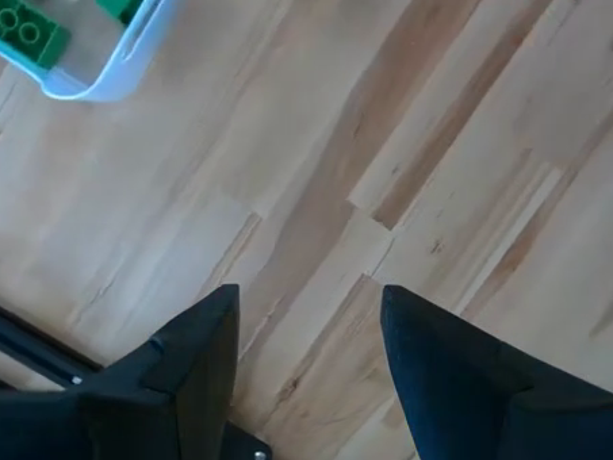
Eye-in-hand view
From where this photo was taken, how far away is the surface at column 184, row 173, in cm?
roughly 33.1 cm
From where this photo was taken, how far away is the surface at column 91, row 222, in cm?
roughly 32.9 cm
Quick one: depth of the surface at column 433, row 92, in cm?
roughly 34.1 cm
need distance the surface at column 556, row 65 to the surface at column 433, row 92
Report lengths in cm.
roughly 9.7 cm
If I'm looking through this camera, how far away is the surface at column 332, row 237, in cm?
roughly 34.9 cm
